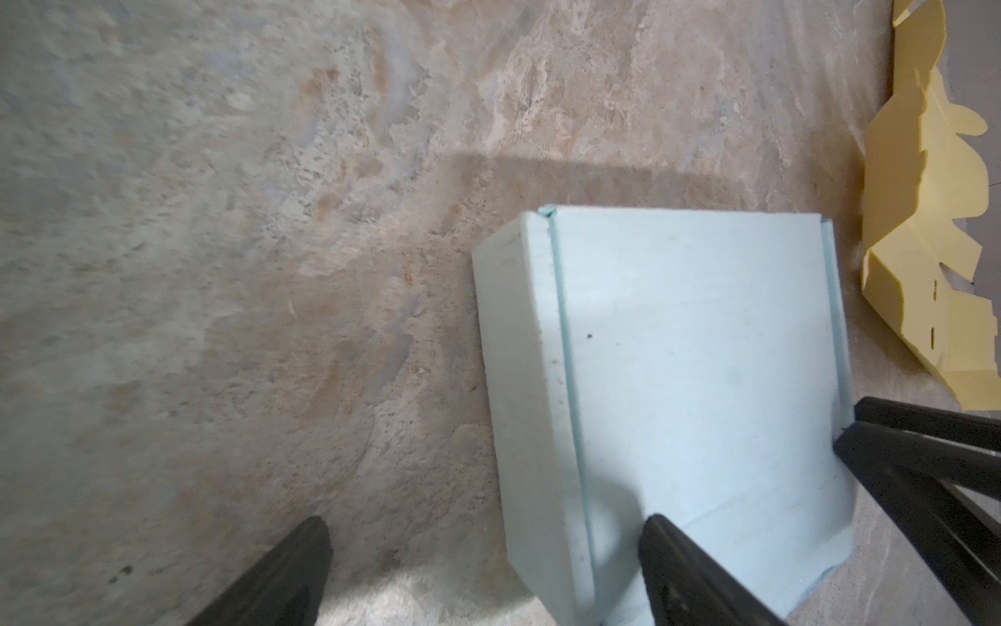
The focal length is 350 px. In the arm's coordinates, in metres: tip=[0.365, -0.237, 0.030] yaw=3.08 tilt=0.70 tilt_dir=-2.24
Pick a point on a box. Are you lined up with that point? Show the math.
Box: pixel (694, 351)
Going straight down, the gripper lands at: (449, 504)
Offset right in the image ≈ 0.065 m
Offset up in the image ≈ 0.046 m
Image right, in the arm's axes = (cos(yaw), sin(yaw)) = (cos(3.08), sin(3.08)) = (-0.998, 0.062)
Image up, in the arm's axes = (-sin(yaw), cos(yaw)) = (-0.062, -0.998)
Move = offset right × image right + offset up × image up = 0.065 × (-0.998, 0.062) + 0.046 × (-0.062, -0.998) = (-0.068, -0.042) m
New position = tip + move = (0.365, -0.237) + (-0.068, -0.042) = (0.297, -0.279) m
Length of the move = √((-0.068)² + (-0.042)²) = 0.080 m
Lined up (within 0.02 m)? 0.080 ≥ 0.02, so no
